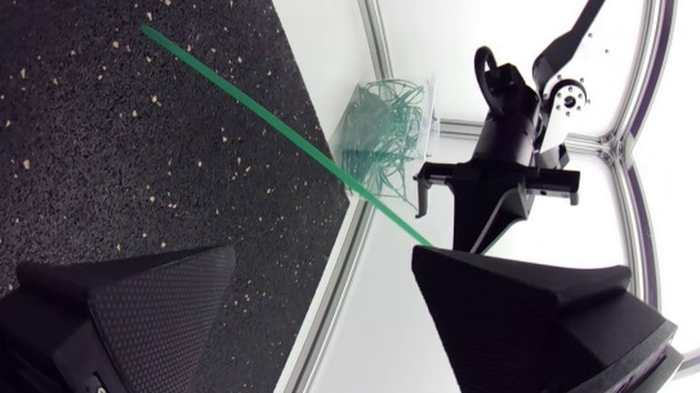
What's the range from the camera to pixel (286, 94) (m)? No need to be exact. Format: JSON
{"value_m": 0.35}
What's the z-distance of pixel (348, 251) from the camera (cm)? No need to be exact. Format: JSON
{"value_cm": 66}
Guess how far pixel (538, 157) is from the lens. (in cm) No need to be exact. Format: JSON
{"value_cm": 28}
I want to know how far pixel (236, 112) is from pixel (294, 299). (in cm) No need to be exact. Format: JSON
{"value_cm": 31}
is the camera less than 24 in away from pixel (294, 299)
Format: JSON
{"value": true}
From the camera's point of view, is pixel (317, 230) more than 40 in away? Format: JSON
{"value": false}
